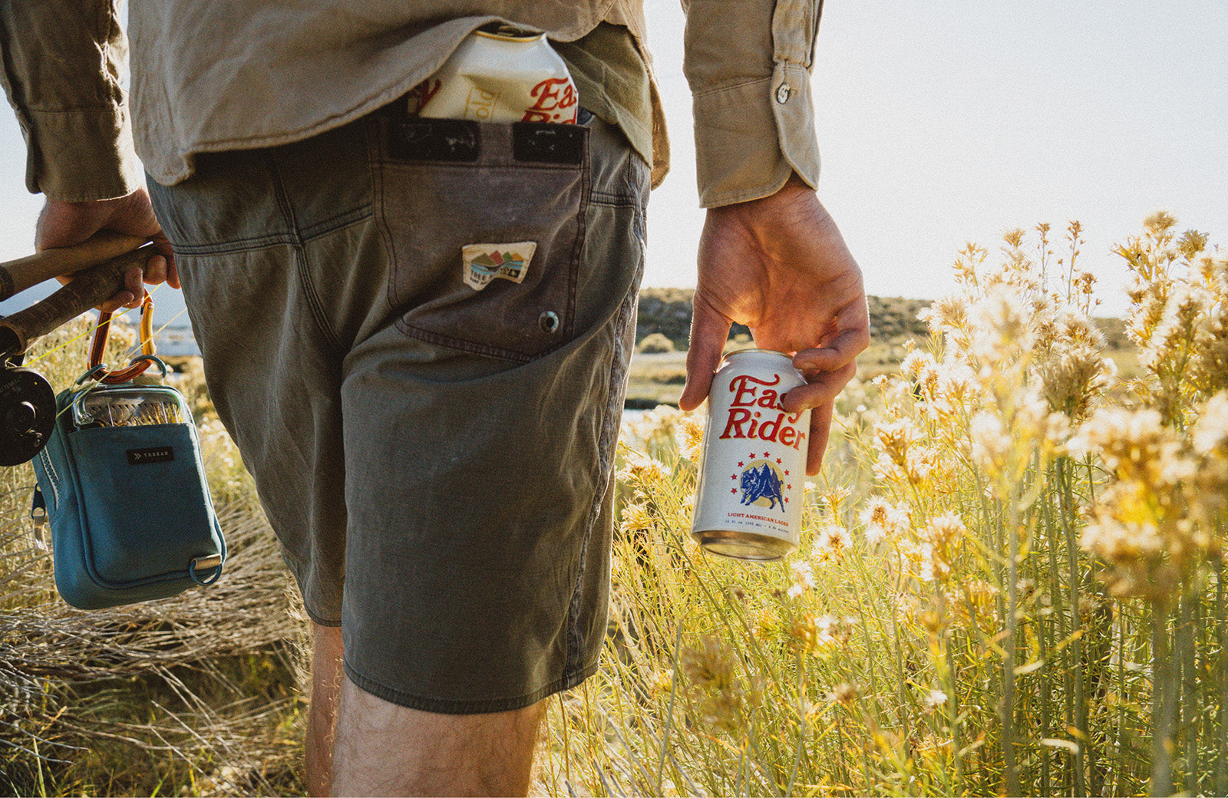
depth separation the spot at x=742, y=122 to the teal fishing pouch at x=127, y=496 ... 9.3cm
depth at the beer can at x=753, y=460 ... 59.7cm
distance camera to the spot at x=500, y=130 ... 46.9cm
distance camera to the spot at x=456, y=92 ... 46.4cm
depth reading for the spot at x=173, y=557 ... 70.8cm
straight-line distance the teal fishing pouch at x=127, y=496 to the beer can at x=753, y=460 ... 44.6cm
